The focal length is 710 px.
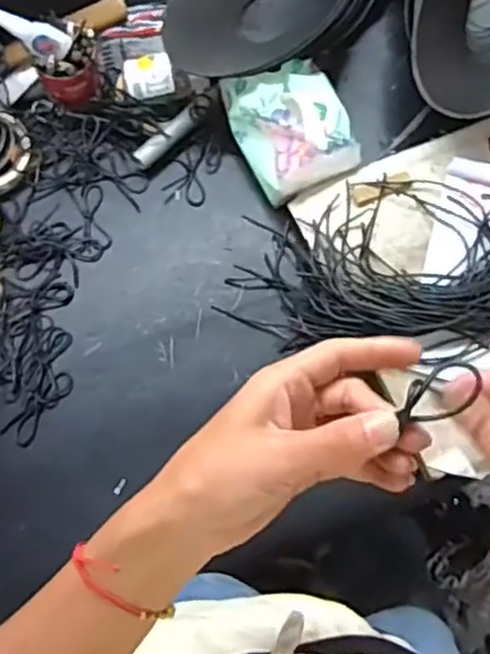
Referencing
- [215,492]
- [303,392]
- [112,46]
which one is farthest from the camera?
[112,46]

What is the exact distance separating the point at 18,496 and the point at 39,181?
311 millimetres

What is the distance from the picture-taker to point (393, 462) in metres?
0.330

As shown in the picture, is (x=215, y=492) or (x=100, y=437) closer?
(x=215, y=492)

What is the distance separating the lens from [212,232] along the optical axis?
0.714 m

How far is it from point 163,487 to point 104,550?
41 mm

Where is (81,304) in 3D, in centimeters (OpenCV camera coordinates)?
(-16.0, -2.2, 69.5)

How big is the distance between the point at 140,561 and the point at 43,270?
439mm

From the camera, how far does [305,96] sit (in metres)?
0.666

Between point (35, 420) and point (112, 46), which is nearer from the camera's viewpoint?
point (35, 420)

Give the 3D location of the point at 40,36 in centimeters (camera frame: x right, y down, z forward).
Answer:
(-19.4, -27.7, 65.5)

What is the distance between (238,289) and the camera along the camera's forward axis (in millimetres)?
701

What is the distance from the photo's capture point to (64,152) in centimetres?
72.8

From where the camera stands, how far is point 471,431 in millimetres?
327

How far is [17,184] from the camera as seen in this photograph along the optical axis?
28.21 inches

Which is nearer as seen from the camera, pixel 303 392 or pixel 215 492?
pixel 215 492

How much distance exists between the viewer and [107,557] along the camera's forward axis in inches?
12.92

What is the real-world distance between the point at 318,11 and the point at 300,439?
59.6 centimetres

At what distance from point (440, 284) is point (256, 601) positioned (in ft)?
1.087

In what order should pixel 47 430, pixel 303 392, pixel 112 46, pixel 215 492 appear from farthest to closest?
pixel 112 46 > pixel 47 430 > pixel 303 392 > pixel 215 492

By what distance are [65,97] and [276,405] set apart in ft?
1.642

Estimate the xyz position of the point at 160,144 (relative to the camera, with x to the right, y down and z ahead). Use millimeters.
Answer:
(-86, -186, 710)

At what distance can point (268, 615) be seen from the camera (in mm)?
464
